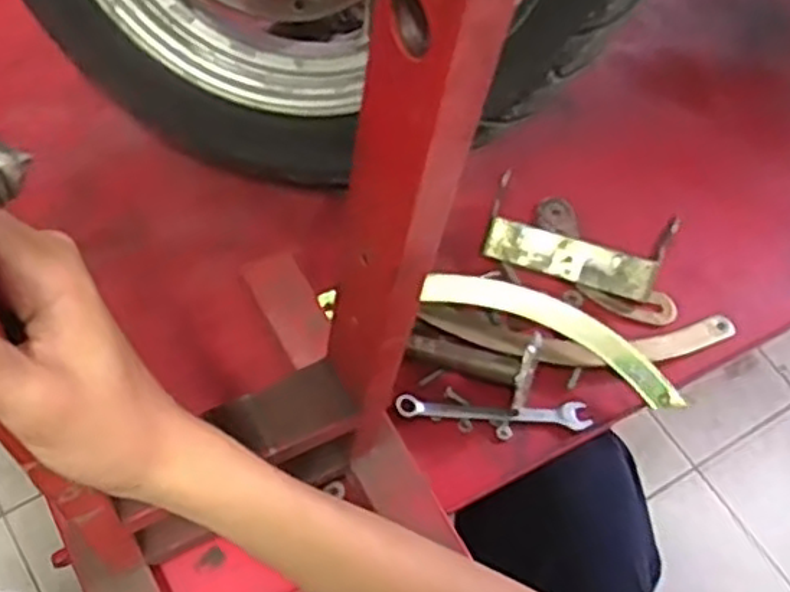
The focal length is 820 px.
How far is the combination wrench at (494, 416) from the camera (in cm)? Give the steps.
Edges: (395, 411), (591, 418)
Physical size across the line of sight ≈ 13.5 cm
Size in the image = √((591 - 395)² + (418 - 411)²) = 196 px
Depth = focal length · physical size / size in the image = 820 · 13.5 / 196 = 56.5 cm
